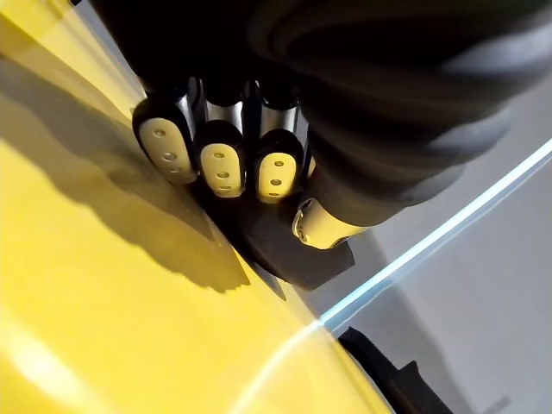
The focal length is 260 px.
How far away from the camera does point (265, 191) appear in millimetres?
114

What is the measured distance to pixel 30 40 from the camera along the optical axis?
0.105m

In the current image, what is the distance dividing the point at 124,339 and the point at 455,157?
0.285 ft

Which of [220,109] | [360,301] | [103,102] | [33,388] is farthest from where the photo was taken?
[360,301]

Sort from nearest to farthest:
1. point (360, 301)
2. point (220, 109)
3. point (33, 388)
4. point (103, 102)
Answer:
point (33, 388)
point (220, 109)
point (103, 102)
point (360, 301)

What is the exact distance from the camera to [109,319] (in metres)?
0.065

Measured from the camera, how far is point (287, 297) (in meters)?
0.164

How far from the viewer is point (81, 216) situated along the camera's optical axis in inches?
3.07

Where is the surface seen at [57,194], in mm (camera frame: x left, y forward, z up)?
(58, 67, 5)

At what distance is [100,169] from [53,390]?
0.062 m

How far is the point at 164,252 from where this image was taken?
10.3 cm

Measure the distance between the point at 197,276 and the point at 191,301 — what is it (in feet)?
0.095

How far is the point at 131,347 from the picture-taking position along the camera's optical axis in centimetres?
6.5

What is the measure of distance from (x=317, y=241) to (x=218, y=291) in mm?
44

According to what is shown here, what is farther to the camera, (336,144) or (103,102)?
(103,102)

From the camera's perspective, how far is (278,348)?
100 millimetres

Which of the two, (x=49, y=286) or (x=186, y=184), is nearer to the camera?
(x=49, y=286)

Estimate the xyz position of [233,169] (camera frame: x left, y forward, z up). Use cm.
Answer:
(2.0, 10.3, 1.8)

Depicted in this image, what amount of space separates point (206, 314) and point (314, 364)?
75 mm

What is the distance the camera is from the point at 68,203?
0.246ft

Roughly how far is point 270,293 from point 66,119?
117mm

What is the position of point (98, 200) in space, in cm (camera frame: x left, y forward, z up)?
(6.0, 8.5, 0.5)

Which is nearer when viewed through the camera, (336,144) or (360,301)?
(336,144)
